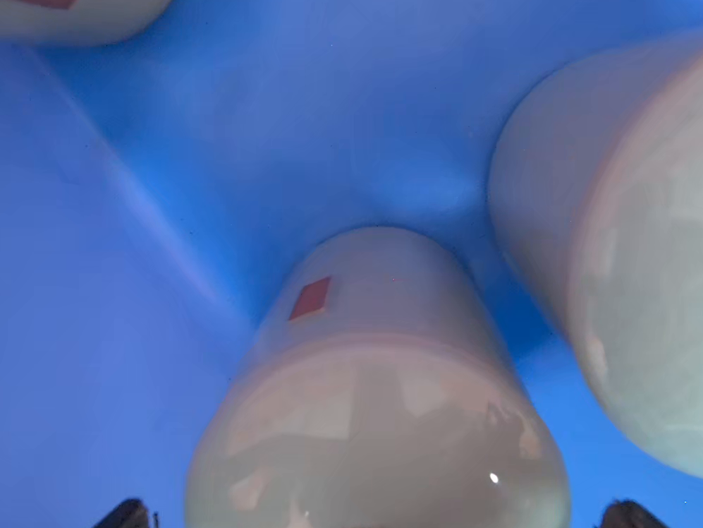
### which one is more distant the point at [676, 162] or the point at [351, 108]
The point at [351, 108].

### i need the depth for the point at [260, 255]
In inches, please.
The depth is 6.9 inches.

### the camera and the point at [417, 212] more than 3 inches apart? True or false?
true

